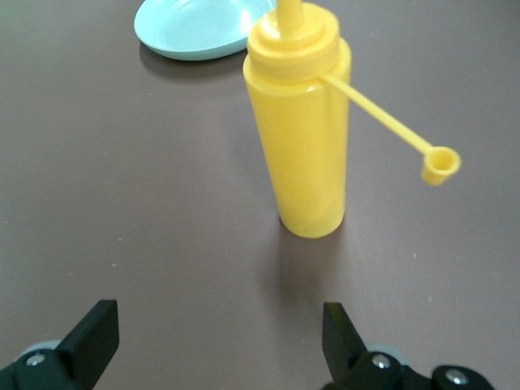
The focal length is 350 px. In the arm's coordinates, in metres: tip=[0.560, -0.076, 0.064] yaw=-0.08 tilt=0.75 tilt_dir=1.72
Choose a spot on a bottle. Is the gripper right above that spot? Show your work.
Bottle: at (295, 46)
Going straight down, the gripper lands at: (251, 337)
Offset right in the picture ≈ 0.048 m
Offset up in the picture ≈ 0.072 m
Picture right, in the arm's axes = (cos(yaw), sin(yaw)) = (cos(-0.08), sin(-0.08)) = (0.997, -0.080)
Picture up, in the arm's axes = (-sin(yaw), cos(yaw)) = (0.080, 0.997)
Move = offset right × picture right + offset up × picture up = 0.048 × (0.997, -0.080) + 0.072 × (0.080, 0.997) = (0.054, 0.068) m
Target = tip + move = (0.560, -0.076) + (0.054, 0.068) = (0.614, -0.008) m
Distance to move = √(0.054² + 0.068²) = 0.087 m
Lined up (within 0.02 m)? 0.087 ≥ 0.02, so no
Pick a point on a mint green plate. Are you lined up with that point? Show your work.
Mint green plate: at (199, 18)
Going straight down, the gripper lands at: (251, 337)
Offset right in the picture ≈ -0.054 m
Offset up in the picture ≈ 0.374 m
Picture right, in the arm's axes = (cos(yaw), sin(yaw)) = (cos(-0.08), sin(-0.08)) = (0.997, -0.080)
Picture up, in the arm's axes = (-sin(yaw), cos(yaw)) = (0.080, 0.997)
Move = offset right × picture right + offset up × picture up = -0.054 × (0.997, -0.080) + 0.374 × (0.080, 0.997) = (-0.024, 0.377) m
Target = tip + move = (0.560, -0.076) + (-0.024, 0.377) = (0.536, 0.301) m
Distance to move = √((-0.024)² + 0.377²) = 0.378 m
Lined up (within 0.02 m)? 0.378 ≥ 0.02, so no
